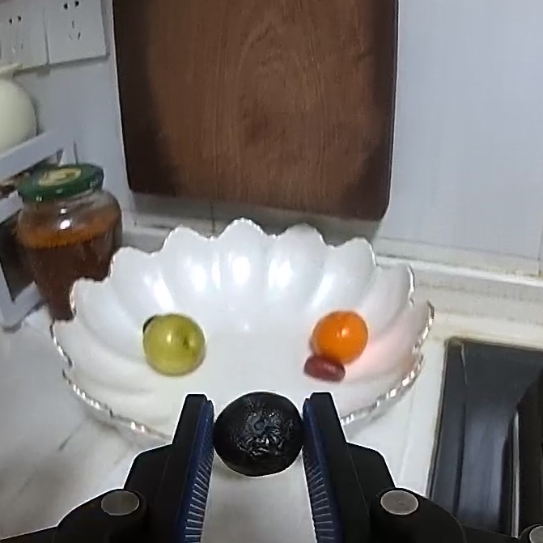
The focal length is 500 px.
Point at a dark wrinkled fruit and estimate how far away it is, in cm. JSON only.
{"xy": [256, 430], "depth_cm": 11.5}
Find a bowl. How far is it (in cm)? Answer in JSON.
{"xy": [256, 291], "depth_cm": 47.7}
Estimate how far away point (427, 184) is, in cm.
42.8
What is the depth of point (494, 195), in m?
0.41
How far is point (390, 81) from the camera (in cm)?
36.7
